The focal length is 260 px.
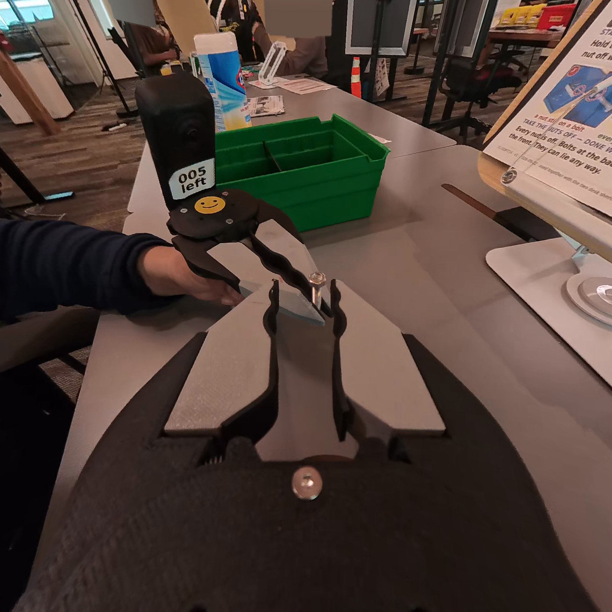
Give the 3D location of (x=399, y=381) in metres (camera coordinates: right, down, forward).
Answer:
(0.028, 0.022, 0.076)

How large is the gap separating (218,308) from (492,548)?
1.025ft

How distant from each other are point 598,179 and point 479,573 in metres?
0.290

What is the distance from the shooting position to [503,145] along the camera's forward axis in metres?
0.261

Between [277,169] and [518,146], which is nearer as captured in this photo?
[518,146]

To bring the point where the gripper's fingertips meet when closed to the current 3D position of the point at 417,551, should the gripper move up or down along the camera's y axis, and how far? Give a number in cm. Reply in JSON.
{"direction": "down", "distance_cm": 5.4}

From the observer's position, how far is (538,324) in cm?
27.5

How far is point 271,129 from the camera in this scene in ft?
1.526

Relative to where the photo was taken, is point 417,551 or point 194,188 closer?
point 417,551

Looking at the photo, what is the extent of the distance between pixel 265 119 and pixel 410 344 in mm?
1026

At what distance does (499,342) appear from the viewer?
26.4 centimetres

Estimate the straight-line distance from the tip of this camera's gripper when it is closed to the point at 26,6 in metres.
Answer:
7.377

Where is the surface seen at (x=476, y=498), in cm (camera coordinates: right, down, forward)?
(3.4, 3.8, 5.1)

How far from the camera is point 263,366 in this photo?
0.080 meters

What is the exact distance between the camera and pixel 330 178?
0.352 meters

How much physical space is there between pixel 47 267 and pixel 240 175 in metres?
0.343

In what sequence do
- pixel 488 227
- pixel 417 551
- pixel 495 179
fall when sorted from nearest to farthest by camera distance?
pixel 417 551 < pixel 495 179 < pixel 488 227

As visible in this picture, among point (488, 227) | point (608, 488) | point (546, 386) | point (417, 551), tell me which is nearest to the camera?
point (417, 551)

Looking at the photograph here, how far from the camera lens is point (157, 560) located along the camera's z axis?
4.0 cm

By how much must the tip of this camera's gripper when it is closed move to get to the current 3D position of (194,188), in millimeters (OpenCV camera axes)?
(-95, -86, 66)

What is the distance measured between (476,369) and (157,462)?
10.82 inches

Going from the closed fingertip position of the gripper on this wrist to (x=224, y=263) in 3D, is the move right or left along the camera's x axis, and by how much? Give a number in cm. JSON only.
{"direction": "left", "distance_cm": 5.9}

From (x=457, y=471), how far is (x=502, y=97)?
4.883 m

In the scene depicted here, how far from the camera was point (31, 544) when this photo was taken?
239mm

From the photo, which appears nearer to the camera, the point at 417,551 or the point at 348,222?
the point at 417,551

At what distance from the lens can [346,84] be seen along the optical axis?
184.1cm

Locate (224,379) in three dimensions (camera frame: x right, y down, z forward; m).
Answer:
(-0.024, 0.022, 0.076)
